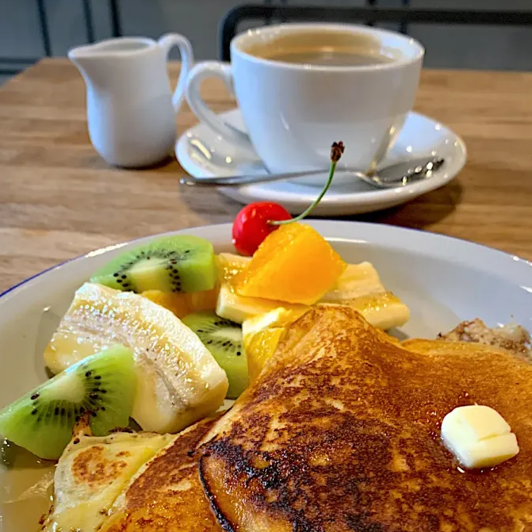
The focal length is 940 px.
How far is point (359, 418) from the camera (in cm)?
30.0
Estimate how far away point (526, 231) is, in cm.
46.0
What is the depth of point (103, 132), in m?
0.515
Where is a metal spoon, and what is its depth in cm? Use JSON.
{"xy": [371, 179], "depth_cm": 47.1}
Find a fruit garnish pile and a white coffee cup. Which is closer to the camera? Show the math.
Fruit garnish pile: pixel (188, 326), depth ≈ 38.0 cm
White coffee cup: pixel (315, 93), depth ≈ 44.6 cm
Compare the depths: 38.0 < 44.6
Closer to the camera: fruit garnish pile
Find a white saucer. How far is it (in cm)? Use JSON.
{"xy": [344, 188], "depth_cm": 47.7}
